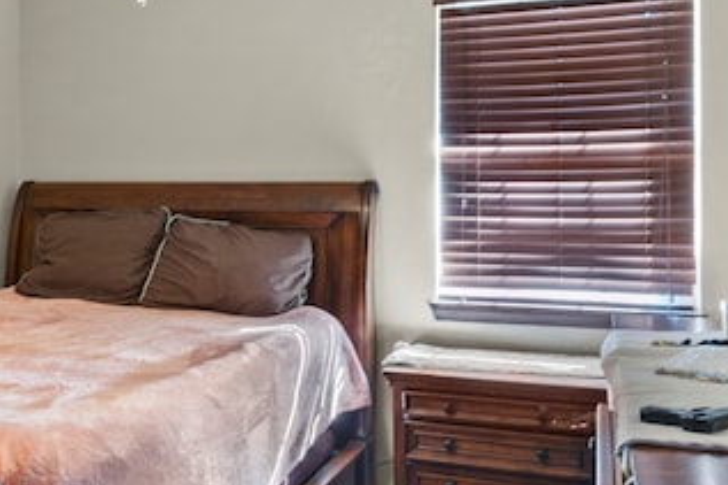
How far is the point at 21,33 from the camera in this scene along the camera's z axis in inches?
146

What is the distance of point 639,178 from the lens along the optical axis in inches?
124

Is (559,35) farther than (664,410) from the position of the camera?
Yes

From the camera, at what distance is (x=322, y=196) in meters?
3.31

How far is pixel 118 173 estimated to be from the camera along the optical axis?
3617 mm

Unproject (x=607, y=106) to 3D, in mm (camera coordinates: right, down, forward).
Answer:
(839, -483, 3148)

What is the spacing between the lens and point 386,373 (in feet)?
9.68

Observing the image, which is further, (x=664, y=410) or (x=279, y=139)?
(x=279, y=139)

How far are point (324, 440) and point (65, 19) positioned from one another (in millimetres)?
2215

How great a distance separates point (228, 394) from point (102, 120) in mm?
2009

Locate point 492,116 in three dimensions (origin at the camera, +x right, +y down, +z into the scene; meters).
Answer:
(0.46, -0.47, 3.25)

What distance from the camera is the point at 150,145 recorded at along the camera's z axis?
11.7 ft

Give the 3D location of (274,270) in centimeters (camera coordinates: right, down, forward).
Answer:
(-33, 10, 307)

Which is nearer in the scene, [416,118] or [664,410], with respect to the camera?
[664,410]

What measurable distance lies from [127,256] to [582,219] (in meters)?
1.68

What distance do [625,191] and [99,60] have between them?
222 centimetres

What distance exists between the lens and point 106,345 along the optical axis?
7.49ft

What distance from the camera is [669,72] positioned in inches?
122

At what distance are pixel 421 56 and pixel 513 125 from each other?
1.42 ft

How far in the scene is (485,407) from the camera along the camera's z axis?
285cm

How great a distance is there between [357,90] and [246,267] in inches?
33.3
